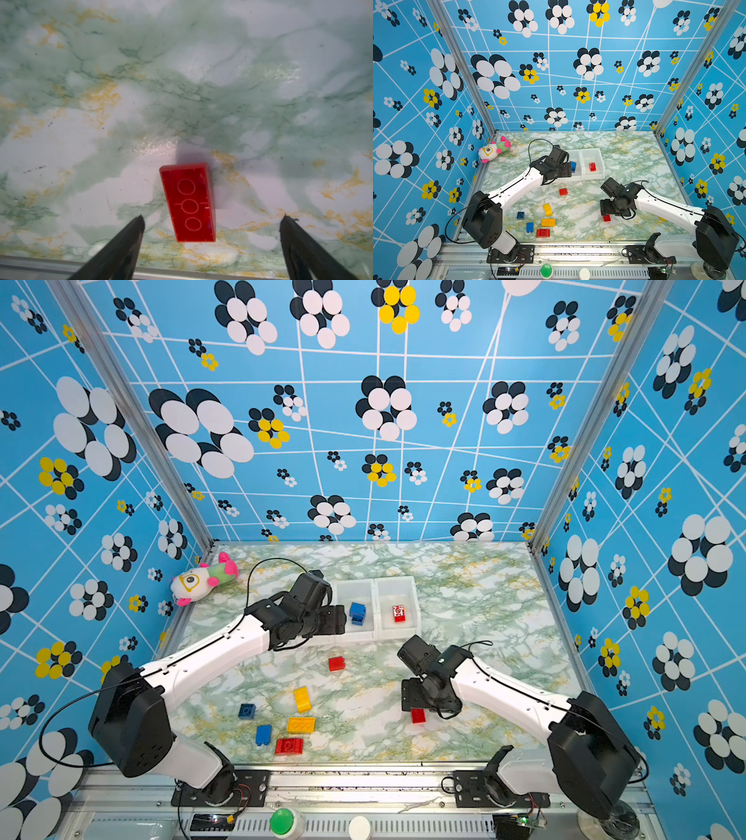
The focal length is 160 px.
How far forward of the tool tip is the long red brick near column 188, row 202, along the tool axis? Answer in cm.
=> 2.1
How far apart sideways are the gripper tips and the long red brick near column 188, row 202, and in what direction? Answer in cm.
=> 1.4 left
